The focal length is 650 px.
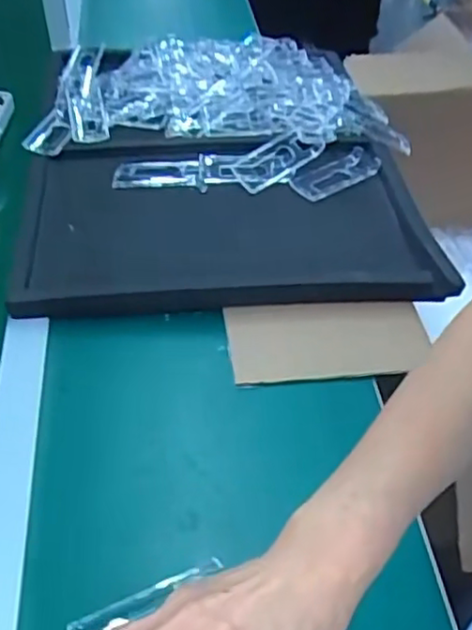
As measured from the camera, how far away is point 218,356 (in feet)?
2.002

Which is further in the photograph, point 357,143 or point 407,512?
point 357,143

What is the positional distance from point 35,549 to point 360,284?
383 millimetres

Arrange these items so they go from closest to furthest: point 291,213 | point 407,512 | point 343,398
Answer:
1. point 407,512
2. point 343,398
3. point 291,213

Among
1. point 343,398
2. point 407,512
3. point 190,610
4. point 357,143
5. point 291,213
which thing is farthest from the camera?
point 357,143

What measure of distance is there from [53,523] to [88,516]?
2.6 centimetres

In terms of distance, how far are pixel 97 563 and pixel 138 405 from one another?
0.474 ft

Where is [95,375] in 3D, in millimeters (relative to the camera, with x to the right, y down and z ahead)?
(-125, 54, 572)

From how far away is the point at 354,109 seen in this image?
86.6cm

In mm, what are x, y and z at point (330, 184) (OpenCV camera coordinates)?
(111, -152, 785)

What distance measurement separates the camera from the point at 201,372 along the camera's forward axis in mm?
593

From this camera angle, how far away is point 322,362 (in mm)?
600

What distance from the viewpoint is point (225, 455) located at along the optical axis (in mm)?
528

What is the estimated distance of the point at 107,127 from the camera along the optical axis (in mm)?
883

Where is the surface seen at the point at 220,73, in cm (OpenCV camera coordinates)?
(-2.3, -33.5, 94.6)

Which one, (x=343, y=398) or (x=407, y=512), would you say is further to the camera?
(x=343, y=398)

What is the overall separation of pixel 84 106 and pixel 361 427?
0.602 m

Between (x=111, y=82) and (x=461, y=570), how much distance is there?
0.787m

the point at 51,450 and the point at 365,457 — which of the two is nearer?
the point at 365,457

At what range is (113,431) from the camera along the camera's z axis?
0.529m

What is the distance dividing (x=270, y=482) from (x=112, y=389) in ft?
0.530

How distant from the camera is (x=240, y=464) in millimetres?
523

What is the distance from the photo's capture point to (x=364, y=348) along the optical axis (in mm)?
614
